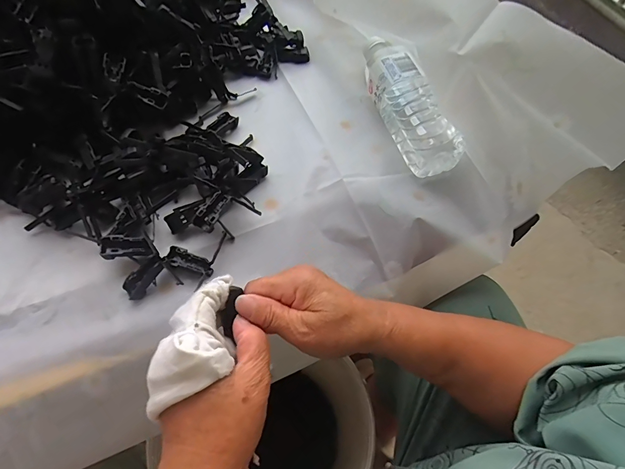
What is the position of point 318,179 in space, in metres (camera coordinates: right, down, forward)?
(0.006, -0.059, 0.392)

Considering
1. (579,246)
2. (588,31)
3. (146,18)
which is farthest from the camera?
(588,31)

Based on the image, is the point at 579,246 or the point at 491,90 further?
the point at 579,246

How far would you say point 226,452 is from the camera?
208 mm

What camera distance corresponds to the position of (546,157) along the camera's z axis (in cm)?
35.7

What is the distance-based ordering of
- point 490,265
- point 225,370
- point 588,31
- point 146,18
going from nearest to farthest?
1. point 225,370
2. point 490,265
3. point 146,18
4. point 588,31

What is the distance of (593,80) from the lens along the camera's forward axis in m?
0.336

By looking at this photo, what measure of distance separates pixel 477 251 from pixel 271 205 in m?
0.219

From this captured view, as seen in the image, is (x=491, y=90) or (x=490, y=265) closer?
(x=491, y=90)

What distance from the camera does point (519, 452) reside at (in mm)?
243

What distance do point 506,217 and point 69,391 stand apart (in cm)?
42.7

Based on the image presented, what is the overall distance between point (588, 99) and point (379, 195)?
9.07 inches

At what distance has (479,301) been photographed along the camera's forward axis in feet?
1.246

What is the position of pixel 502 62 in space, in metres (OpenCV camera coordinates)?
(0.163, -0.148, 0.309)

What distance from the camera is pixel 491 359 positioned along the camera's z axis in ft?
0.969

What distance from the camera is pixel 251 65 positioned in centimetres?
49.6

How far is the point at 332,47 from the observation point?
52.6cm

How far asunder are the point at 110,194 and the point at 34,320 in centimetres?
13.9

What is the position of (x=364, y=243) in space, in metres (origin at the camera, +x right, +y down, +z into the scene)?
(0.053, 0.009, 0.369)

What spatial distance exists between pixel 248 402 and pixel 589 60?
39.2 centimetres

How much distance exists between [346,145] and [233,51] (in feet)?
0.716

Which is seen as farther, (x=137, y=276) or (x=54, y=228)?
(x=54, y=228)

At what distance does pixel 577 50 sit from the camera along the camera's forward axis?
0.315 m
